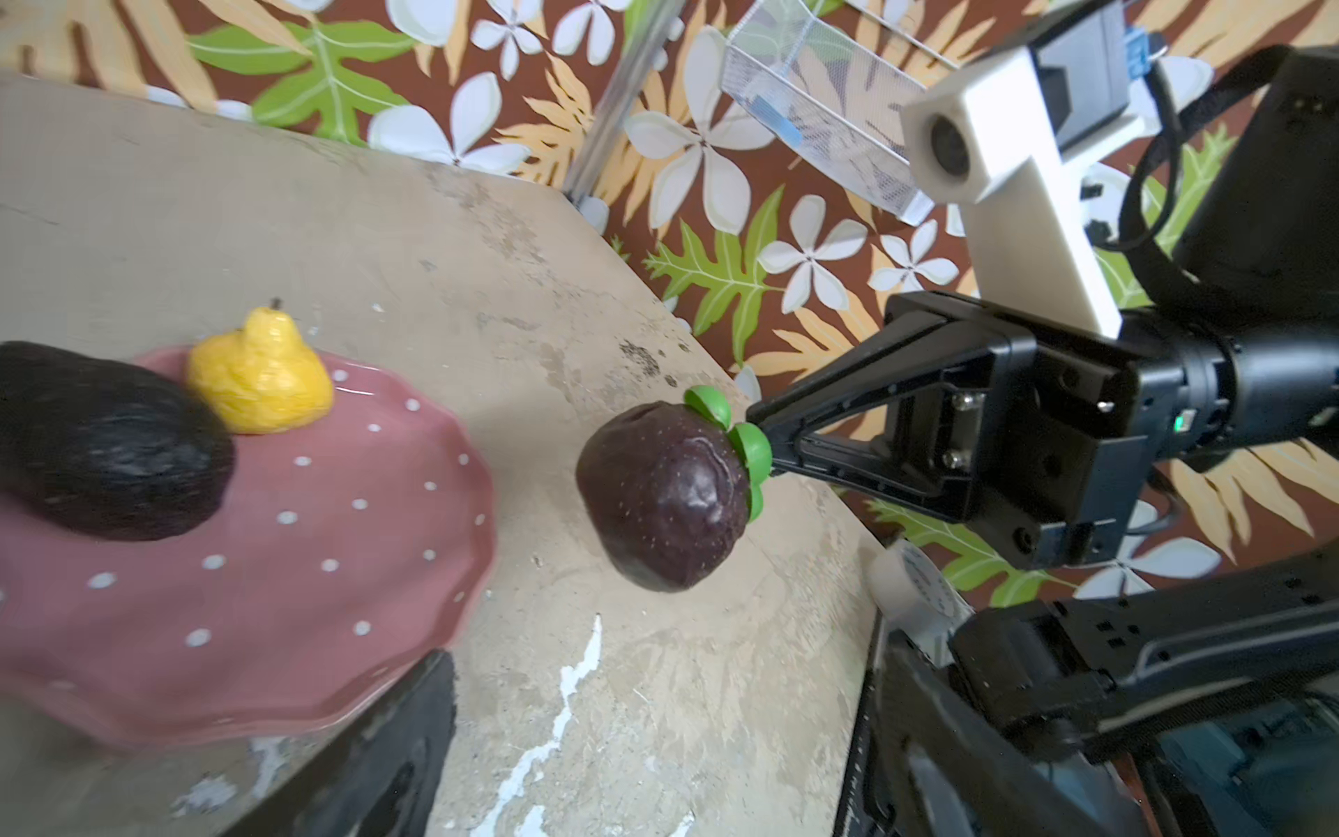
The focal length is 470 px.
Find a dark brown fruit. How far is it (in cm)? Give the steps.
Position in the image: (662, 478)
Opposite edges: (626, 412), (707, 574)
Apparent size = sqrt((707 - 626)**2 + (574 - 412)**2) = 181 px
Real size ~ 5.4 cm
Depth = focal length * real size / apparent size = 470 * 5.4 / 181 = 14.0 cm
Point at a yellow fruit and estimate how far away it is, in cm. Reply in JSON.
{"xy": [258, 376], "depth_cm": 22.1}
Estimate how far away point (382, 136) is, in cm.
54.4
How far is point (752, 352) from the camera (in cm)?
73.2
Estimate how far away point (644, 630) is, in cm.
32.2
